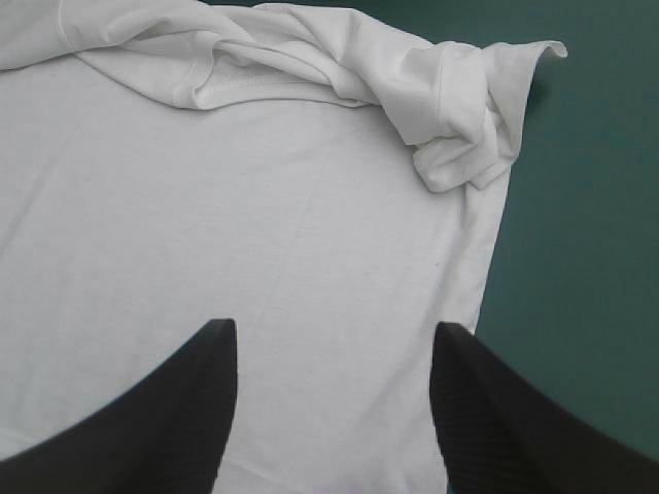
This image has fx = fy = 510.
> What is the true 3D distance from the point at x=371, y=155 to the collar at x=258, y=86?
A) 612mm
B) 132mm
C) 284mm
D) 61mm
B
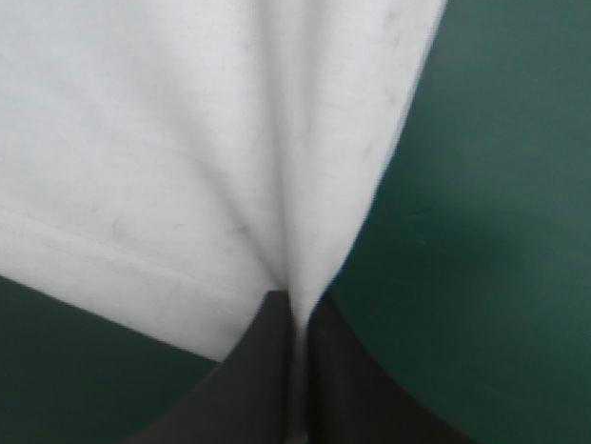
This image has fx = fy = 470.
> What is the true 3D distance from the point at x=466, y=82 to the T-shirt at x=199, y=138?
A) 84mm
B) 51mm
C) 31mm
A
